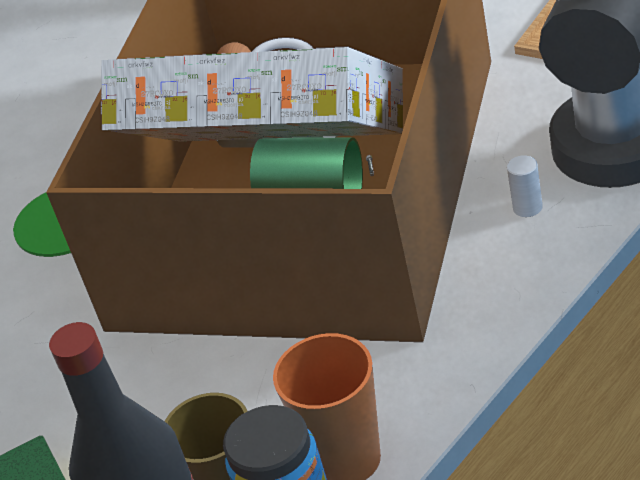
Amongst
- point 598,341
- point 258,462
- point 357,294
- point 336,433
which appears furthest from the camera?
point 598,341

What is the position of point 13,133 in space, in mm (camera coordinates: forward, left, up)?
(1661, 333, 116)

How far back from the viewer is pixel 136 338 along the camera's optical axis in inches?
54.48

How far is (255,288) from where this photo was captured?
4.303ft

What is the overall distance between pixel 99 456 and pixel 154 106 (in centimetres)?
38.7

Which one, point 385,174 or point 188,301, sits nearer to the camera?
point 188,301

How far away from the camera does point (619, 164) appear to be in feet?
4.54

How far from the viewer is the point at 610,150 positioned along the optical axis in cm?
139.4

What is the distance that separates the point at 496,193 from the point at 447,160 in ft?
0.23

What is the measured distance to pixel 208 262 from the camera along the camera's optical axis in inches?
51.27

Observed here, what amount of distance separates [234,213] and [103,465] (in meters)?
0.32

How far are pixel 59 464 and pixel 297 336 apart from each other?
232 mm

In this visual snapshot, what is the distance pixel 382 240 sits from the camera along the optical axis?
48.69 inches

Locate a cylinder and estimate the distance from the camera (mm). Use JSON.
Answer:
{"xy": [524, 186], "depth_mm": 1376}

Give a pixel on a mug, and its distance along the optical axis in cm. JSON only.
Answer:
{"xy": [307, 163], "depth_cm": 138.6}

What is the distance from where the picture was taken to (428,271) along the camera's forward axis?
1325mm

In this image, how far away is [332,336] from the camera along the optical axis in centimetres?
118.5

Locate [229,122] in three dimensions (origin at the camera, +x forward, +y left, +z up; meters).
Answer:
(1.261, 0.075, 0.097)

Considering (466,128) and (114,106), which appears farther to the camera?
(466,128)
